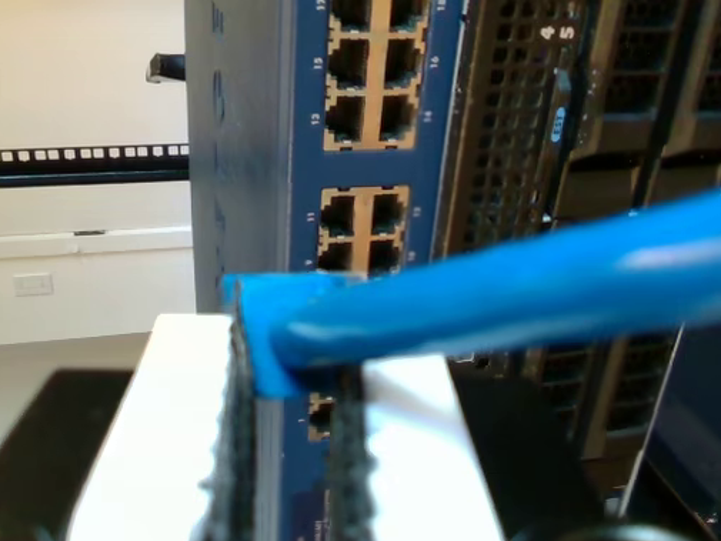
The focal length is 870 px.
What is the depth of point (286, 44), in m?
0.226
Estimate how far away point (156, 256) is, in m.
3.237
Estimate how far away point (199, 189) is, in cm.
42.7
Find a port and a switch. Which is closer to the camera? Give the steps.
Port: at (350, 57), depth ≈ 23.0 cm
Switch: at (29, 284), depth ≈ 316.5 cm
Depths: 23.0 < 316.5
Closer: port
